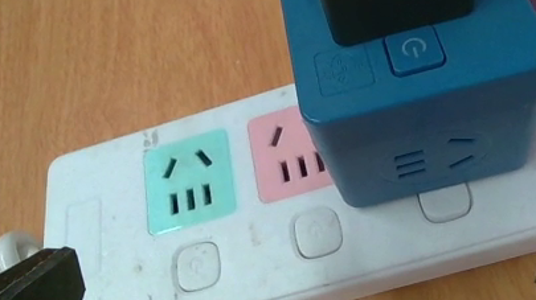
Claim one: the socket seen at x=189, y=176 sits left of the power button seen at x=416, y=50. Claim two: the socket seen at x=189, y=176 sits right of the power button seen at x=416, y=50. Which claim is false, the first claim or the second claim?
1. the first claim
2. the second claim
2
A rangefinder aimed at the power button seen at x=416, y=50 accidentally measured the socket seen at x=189, y=176 instead. Is the resulting reading for the power button seen at x=416, y=50 too low or too high?
1. too high
2. too low
1
Which side edge, right or left, would the power button seen at x=416, y=50 leave the frame through if it took the shortest horizontal path out?
1. right
2. left
1
With +z pointing forward from the camera, does the power button seen at x=416, y=50 have the lesser z coordinate compared with the socket seen at x=189, y=176?
1. no
2. yes
2
